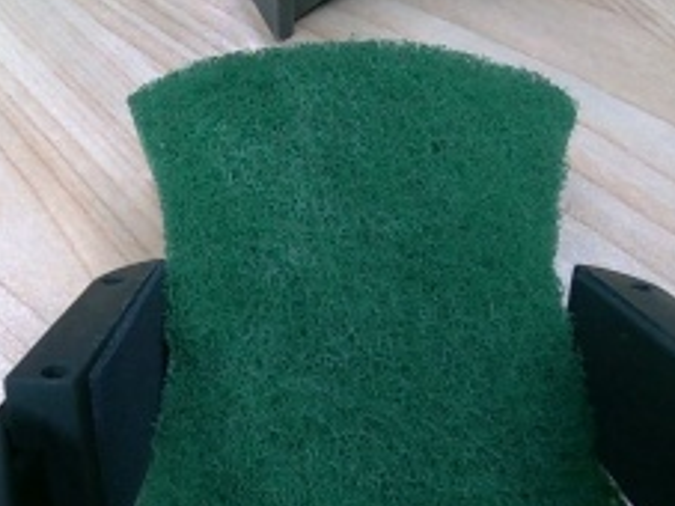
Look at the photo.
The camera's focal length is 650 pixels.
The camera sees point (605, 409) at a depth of 3.4 inches.
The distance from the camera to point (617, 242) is 5.2 inches.
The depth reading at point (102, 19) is 5.9 inches.
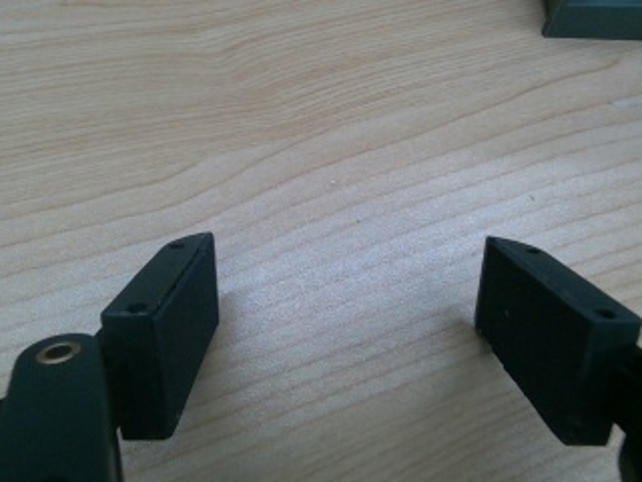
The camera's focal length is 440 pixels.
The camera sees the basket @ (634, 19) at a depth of 6.4 inches.
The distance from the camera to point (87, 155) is 5.2 inches.
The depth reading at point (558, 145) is 5.6 inches.
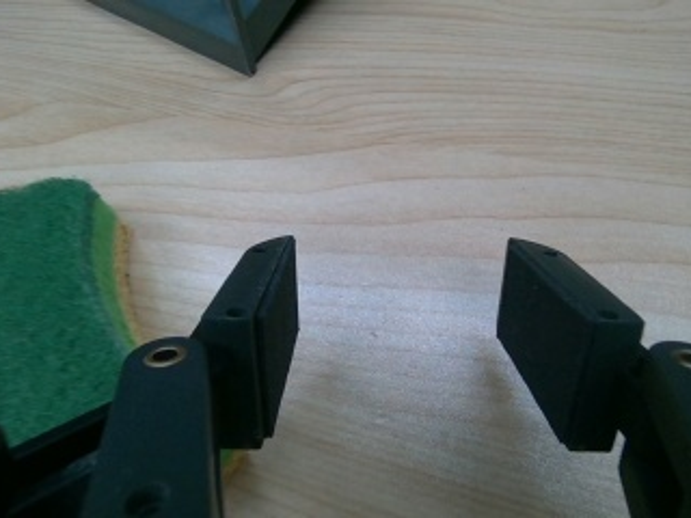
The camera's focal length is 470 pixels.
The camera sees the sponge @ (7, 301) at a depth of 4.2 inches.
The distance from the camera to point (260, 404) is 2.9 inches.
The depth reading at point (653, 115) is 6.0 inches.
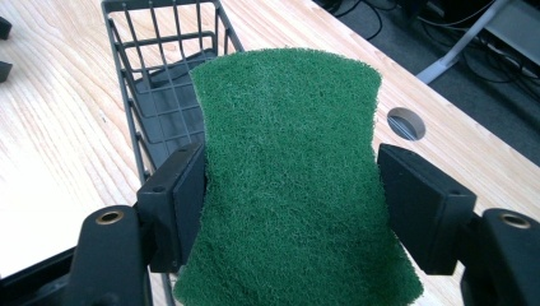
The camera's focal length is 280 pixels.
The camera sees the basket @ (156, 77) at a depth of 11.1 inches.
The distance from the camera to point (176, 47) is 13.5 inches.
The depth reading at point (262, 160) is 3.4 inches.
